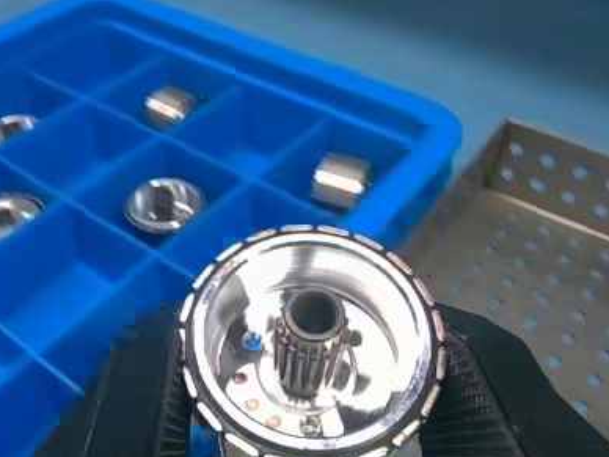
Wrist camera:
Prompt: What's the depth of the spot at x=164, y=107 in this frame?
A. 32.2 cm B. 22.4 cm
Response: A

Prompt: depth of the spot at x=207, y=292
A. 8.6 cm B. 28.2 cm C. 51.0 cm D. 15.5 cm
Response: A

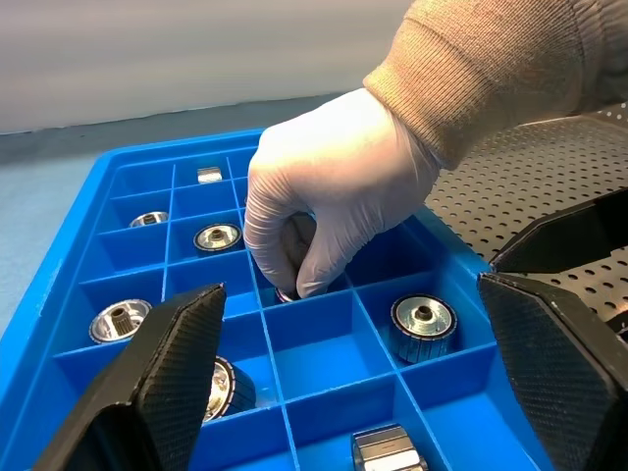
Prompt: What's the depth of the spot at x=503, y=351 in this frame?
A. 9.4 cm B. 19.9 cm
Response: A

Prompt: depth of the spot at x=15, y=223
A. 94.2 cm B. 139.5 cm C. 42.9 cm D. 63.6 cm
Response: C

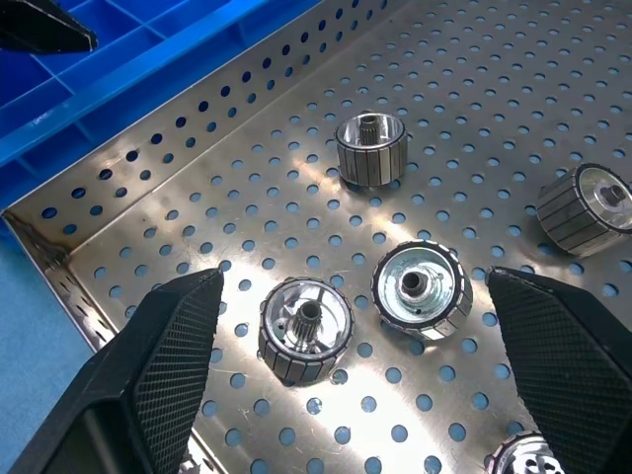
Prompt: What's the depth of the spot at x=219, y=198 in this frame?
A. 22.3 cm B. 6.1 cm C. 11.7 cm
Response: A

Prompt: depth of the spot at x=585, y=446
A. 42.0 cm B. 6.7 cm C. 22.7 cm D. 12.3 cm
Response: B

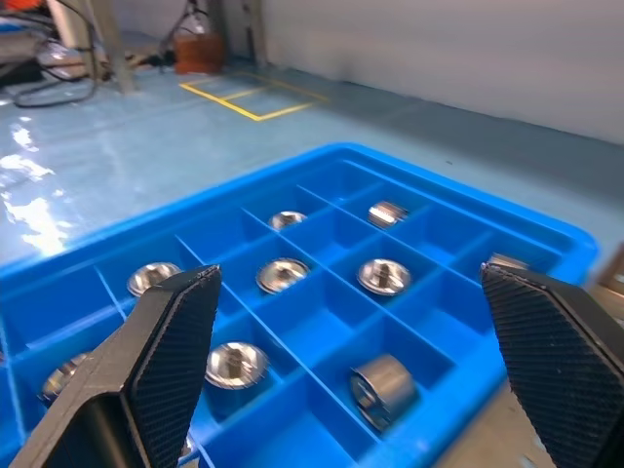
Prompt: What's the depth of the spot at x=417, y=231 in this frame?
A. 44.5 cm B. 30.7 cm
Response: B

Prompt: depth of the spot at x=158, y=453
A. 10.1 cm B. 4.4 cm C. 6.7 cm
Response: C

